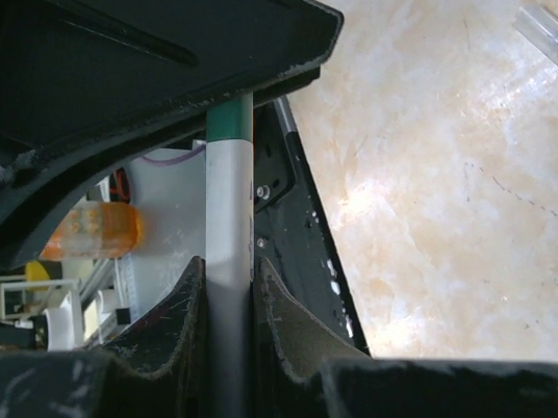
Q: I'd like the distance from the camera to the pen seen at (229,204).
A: 114 mm
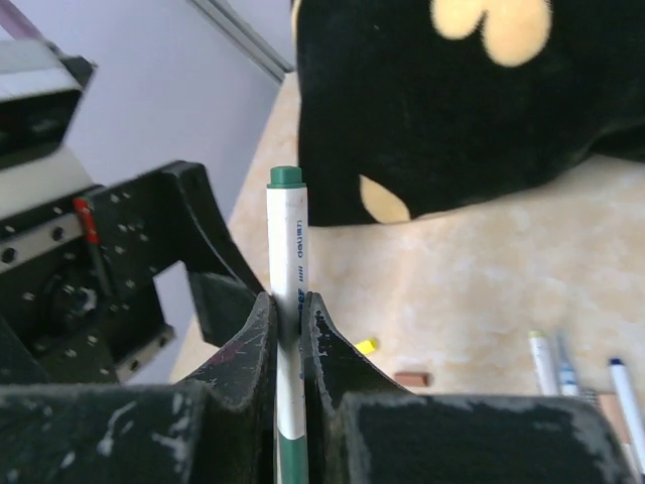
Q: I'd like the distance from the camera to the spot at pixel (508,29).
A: 283 mm
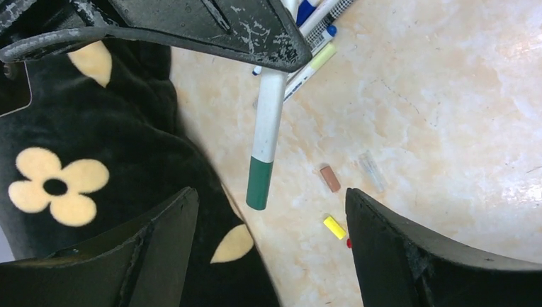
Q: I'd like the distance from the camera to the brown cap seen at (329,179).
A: 360 mm
